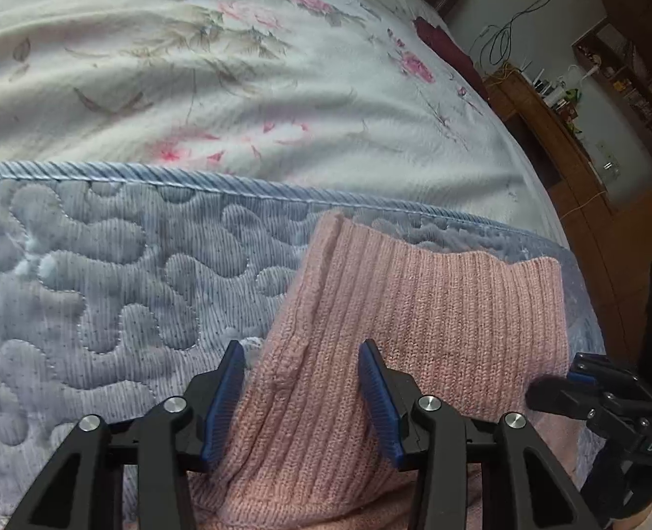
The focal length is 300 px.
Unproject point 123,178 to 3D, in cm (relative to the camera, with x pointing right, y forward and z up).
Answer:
(-8.9, 10.8, 3.9)

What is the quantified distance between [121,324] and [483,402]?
0.149 meters

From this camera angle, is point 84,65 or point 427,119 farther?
point 427,119

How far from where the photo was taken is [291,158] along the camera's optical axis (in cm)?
17.8

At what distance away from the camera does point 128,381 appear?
3.43 inches

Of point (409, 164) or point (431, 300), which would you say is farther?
point (409, 164)

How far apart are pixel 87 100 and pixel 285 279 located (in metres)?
0.147

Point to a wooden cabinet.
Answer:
(546, 131)

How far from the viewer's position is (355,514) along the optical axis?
0.315 feet

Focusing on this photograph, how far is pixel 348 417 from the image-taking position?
0.106 meters

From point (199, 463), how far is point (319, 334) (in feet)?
0.236

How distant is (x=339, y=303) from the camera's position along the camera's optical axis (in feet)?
0.429

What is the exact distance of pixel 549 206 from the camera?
620mm

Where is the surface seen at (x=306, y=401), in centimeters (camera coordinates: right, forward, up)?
(-0.7, 10.5, -5.1)

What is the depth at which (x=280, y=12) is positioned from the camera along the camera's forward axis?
10.93 inches

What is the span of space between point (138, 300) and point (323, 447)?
3.57 inches

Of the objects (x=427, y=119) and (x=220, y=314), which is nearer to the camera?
(x=220, y=314)

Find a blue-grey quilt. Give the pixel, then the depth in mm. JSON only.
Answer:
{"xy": [80, 303], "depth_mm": 83}

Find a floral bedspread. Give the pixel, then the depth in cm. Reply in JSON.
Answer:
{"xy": [202, 82], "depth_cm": 15.6}

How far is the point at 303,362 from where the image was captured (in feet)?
0.367

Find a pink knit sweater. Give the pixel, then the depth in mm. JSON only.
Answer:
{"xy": [422, 327], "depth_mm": 127}
